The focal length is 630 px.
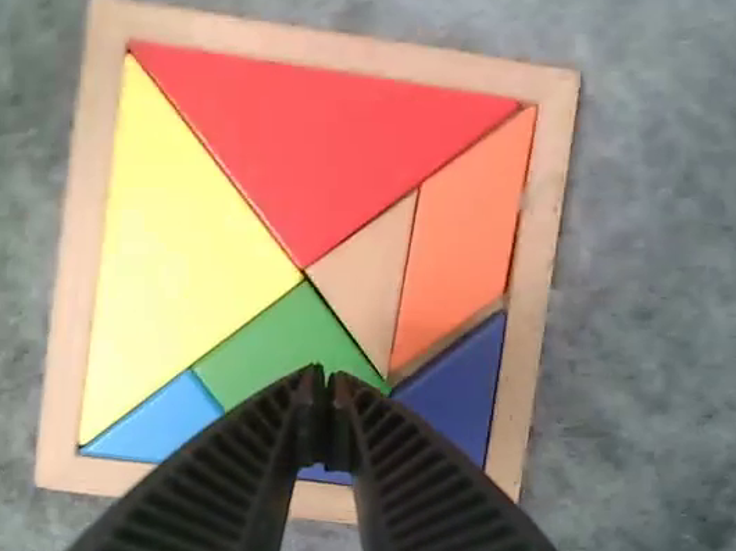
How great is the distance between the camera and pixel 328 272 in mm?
158

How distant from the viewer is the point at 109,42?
15.5 centimetres

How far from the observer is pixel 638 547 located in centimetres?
17.5

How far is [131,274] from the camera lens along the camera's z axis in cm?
15.6

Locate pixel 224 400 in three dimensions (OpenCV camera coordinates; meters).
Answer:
(-0.036, 0.031, 0.157)

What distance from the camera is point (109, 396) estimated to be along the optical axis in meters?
0.157

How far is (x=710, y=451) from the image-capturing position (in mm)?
175

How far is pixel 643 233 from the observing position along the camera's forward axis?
174mm

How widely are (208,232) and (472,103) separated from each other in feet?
0.241

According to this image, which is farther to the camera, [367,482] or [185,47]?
[185,47]

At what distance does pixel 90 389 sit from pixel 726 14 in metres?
0.194

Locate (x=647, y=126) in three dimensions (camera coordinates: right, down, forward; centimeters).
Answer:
(7.5, -4.0, 17.2)

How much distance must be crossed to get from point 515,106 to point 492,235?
1.30 inches

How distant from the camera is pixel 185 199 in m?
0.156

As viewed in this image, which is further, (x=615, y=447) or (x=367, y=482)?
(x=615, y=447)

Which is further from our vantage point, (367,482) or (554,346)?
(554,346)

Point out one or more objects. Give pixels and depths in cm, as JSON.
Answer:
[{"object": "dark blue triangle", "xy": [454, 376], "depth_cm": 16.1}, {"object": "yellow triangle", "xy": [179, 272], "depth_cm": 15.7}, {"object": "light blue triangle", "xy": [157, 419], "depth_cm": 15.7}, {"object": "square wooden tray", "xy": [547, 272], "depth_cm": 16.2}, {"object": "tan triangle", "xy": [365, 287], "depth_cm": 15.8}, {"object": "red triangle", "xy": [331, 149], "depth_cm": 15.7}]

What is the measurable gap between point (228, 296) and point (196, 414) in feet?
0.101
